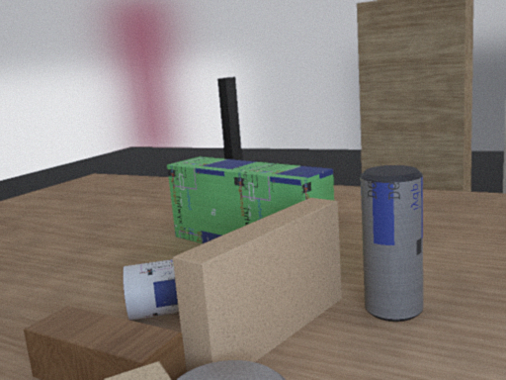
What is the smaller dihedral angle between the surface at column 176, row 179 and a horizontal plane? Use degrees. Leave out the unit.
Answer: 90
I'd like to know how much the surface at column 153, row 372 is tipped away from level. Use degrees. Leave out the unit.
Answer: 0
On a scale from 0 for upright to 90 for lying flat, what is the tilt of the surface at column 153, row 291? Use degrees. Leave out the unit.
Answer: 18
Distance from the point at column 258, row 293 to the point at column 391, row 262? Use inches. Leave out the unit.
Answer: 4.8
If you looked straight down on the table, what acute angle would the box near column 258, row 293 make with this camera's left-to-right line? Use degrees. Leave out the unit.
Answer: 50
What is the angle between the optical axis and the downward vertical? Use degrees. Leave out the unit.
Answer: 76
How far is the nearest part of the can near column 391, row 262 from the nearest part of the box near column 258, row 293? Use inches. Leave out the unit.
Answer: 1.1
